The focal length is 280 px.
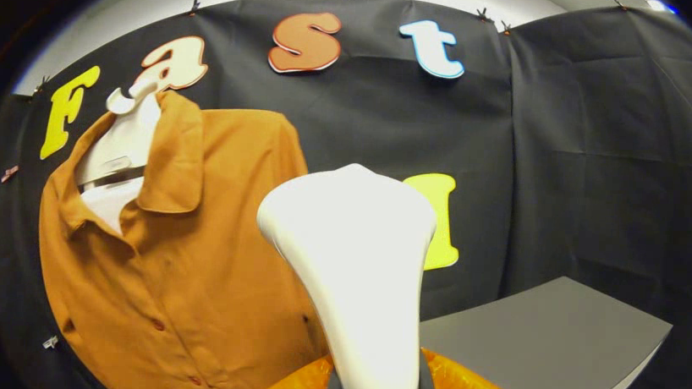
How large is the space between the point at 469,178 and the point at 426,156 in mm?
174

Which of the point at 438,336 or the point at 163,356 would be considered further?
the point at 438,336

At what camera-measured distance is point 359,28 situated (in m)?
0.715

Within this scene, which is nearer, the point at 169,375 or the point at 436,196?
the point at 169,375

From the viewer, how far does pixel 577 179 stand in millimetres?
668

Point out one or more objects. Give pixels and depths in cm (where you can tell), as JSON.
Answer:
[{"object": "black cloth wall", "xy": [629, 156]}, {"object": "white garment steamer", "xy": [361, 291], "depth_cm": 10.8}, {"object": "white hanger", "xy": [127, 140]}, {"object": "orange-brown buttoned shirt", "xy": [173, 275], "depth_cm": 23.7}]

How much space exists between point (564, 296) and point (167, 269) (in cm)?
60.6

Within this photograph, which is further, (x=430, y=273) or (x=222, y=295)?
(x=430, y=273)

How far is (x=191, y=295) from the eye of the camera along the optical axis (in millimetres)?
239

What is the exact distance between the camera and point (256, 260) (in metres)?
0.256

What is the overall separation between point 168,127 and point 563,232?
3.422 ft

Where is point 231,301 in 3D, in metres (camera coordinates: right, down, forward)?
(-0.121, 0.119, 0.247)

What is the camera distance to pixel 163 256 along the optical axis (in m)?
0.235

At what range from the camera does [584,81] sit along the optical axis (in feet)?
1.944

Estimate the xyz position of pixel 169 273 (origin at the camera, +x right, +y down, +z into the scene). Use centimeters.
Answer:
(-18.7, 8.3, 23.5)

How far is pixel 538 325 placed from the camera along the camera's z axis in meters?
0.301

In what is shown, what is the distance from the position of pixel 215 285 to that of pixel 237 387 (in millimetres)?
156

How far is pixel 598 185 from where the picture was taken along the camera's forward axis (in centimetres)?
59.6
